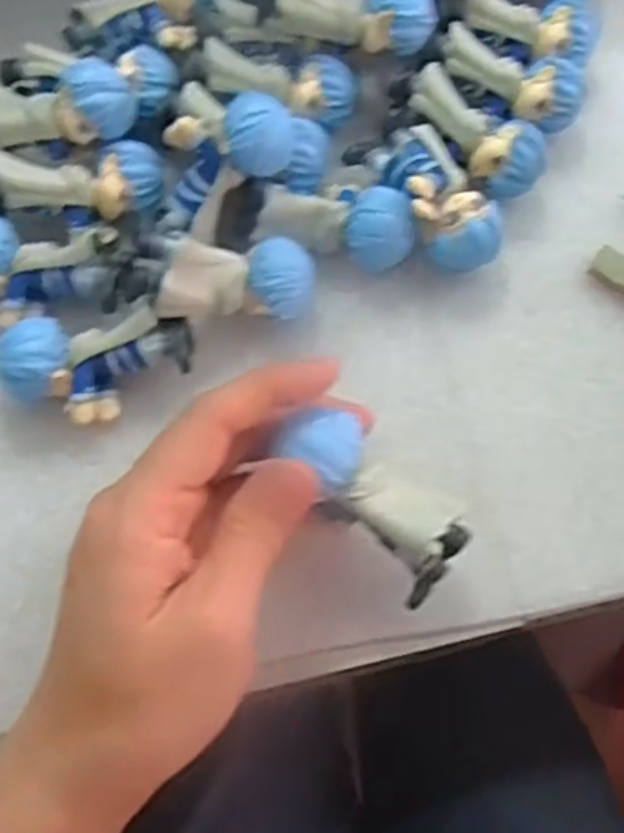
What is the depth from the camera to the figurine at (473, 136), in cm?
34.3
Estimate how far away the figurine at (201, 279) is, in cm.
30.9
